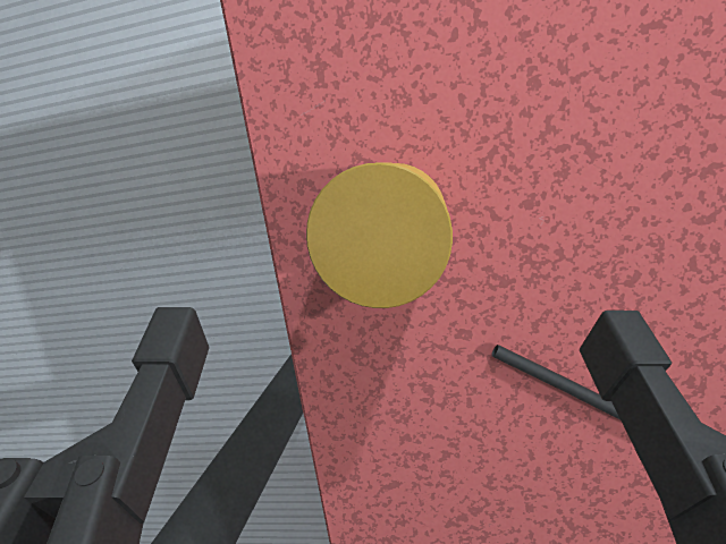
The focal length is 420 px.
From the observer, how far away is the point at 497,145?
0.564 feet

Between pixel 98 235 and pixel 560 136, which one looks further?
pixel 98 235

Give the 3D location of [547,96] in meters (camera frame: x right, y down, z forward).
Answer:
(0.072, -0.069, 0.165)

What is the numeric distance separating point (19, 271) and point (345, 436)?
1.389 metres

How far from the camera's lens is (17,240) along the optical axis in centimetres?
118.0

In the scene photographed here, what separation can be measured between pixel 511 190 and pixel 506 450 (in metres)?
0.125

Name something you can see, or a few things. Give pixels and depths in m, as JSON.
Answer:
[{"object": "cylinder", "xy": [380, 235], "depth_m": 0.129}]

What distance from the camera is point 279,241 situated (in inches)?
7.76

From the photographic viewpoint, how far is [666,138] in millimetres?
162

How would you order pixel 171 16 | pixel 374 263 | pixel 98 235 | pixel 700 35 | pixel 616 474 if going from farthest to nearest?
pixel 98 235
pixel 171 16
pixel 616 474
pixel 700 35
pixel 374 263

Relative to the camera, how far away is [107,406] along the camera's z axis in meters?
1.276

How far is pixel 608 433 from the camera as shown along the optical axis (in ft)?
0.640

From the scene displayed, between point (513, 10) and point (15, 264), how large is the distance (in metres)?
1.481

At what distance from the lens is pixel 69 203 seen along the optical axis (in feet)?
3.692

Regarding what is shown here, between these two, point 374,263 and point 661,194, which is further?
point 661,194

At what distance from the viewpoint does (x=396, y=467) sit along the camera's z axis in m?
0.217

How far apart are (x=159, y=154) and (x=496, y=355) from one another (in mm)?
1086

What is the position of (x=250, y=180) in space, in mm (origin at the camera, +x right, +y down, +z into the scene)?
(-277, -224, 1032)
